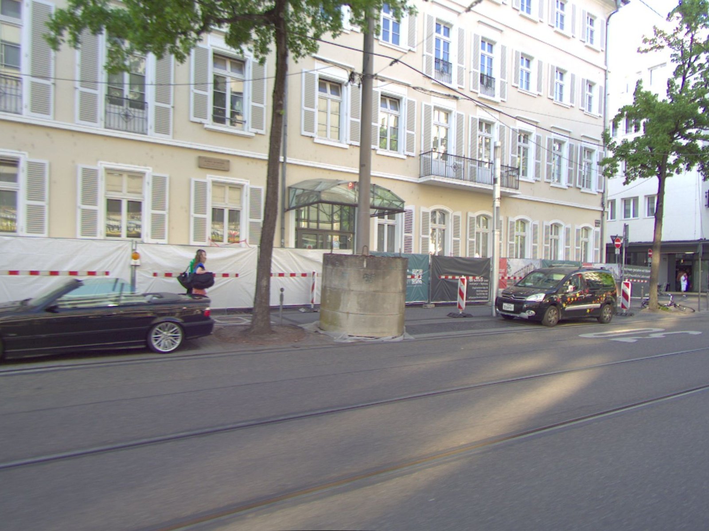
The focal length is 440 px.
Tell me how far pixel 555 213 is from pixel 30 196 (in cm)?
2224

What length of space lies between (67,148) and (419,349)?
1023 cm

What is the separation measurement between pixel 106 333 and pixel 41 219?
223 inches

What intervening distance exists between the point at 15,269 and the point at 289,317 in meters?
6.69

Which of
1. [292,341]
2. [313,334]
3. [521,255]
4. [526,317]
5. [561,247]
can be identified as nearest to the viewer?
[292,341]

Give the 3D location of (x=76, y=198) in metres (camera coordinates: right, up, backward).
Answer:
(-7.36, 1.69, -11.14)

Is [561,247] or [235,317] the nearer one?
[235,317]

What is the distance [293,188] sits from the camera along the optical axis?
1469cm

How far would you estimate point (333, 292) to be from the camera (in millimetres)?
10382

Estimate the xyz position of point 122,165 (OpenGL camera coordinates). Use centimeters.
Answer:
(-645, 267, -1182)

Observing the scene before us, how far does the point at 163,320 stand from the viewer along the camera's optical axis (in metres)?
7.59

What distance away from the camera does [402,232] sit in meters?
17.3

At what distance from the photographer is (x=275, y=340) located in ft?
29.9

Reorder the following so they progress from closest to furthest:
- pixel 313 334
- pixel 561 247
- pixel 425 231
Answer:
pixel 313 334 → pixel 425 231 → pixel 561 247

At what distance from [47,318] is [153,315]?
1.58 m

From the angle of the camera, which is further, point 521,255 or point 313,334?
point 521,255

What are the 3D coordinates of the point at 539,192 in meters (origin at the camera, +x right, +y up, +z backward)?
(9.10, 3.48, -22.17)

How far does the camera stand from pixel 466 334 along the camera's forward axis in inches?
415

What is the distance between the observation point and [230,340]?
8891 millimetres

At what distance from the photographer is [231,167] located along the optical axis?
534 inches

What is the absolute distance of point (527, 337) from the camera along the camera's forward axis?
10139 mm

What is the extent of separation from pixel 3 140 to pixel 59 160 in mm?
1219

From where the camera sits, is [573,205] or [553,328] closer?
[553,328]
